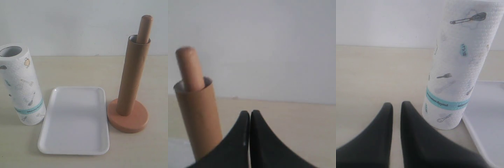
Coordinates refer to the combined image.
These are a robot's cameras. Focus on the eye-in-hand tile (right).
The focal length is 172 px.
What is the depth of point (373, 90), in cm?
43.7
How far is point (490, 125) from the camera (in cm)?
36.0
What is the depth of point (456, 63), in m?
0.261
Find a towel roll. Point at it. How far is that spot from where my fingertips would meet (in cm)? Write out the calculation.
Where the fingertips would meet: pixel (399, 122), depth ≈ 12.0 cm
Towel roll: pixel (458, 63), depth ≈ 25.9 cm
Forward = object depth - fingertip depth = 25.9 - 12.0 = 13.9 cm
Right of the fingertips ≈ 9.1 cm
Down from the fingertips ≈ -5.1 cm
Distance = sqrt(forward^2 + right^2 + down^2) = sqrt(13.9^2 + 9.1^2 + (-5.1)^2) = 17.4 cm
